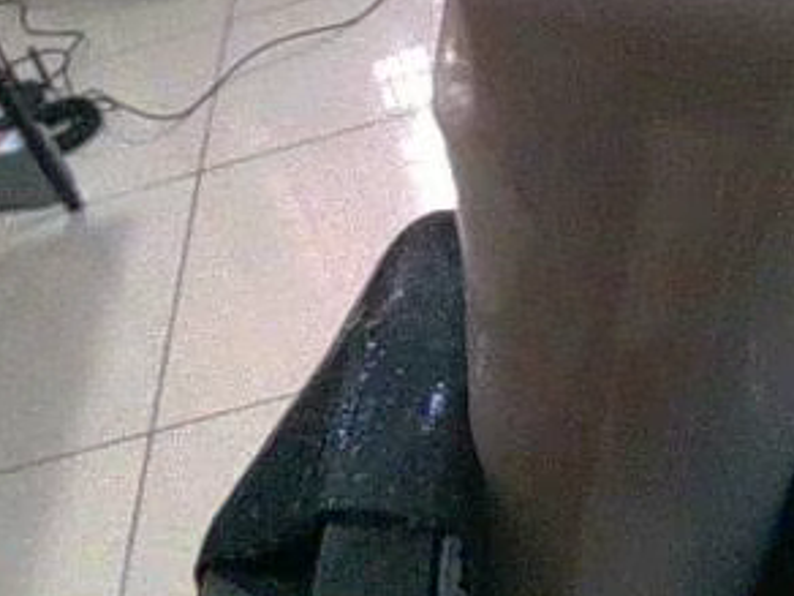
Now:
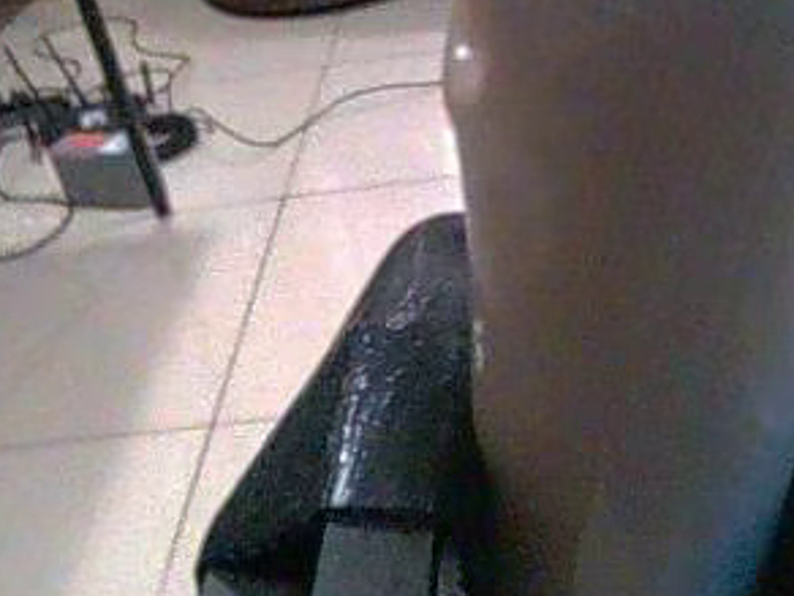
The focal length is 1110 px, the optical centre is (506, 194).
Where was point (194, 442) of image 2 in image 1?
[140, 449]
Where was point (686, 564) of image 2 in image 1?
on the gripper
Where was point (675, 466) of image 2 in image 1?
on the gripper
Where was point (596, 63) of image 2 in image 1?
moved
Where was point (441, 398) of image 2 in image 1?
on the gripper
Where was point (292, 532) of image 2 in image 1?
on the gripper
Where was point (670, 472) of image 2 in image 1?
on the gripper
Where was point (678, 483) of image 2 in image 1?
on the gripper
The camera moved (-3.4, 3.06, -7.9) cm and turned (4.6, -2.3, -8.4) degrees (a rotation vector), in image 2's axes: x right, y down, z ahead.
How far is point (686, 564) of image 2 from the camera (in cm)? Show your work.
In image 1: it moves with the camera, so can't triangulate
Estimated depth ≈ 6.4 cm
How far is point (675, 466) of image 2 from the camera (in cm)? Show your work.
In image 1: it moves with the camera, so can't triangulate
Estimated depth ≈ 6.0 cm
